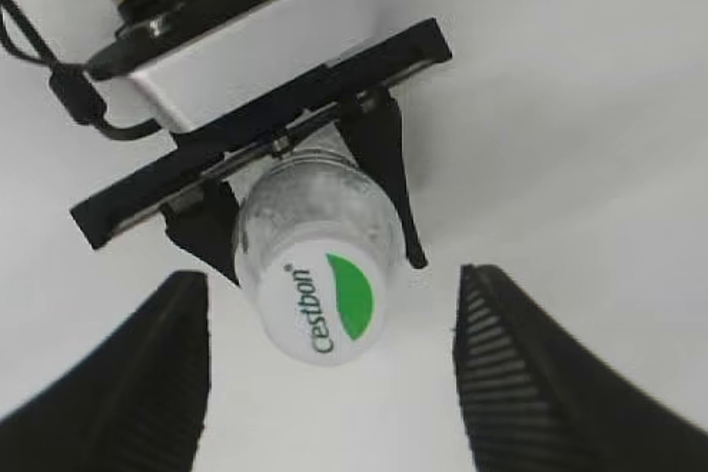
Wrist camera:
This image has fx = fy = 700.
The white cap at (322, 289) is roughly 3 cm across.
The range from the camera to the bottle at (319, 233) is 16 cm.
